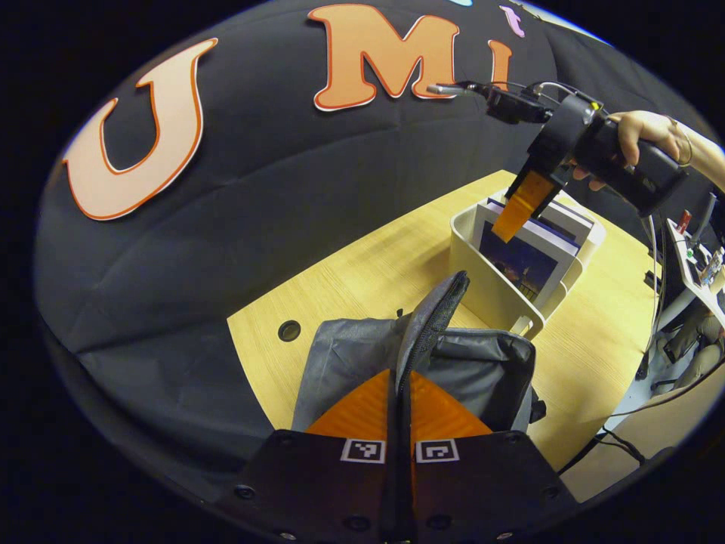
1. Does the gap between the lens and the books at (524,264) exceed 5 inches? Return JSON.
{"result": true}
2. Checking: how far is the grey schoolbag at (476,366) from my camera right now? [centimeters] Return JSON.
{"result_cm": 33.9}
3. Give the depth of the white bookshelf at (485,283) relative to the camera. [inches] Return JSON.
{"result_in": 14.9}
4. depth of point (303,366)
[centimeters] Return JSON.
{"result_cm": 45.3}
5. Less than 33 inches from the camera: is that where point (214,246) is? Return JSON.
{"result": true}
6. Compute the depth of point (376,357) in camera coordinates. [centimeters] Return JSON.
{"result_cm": 39.2}
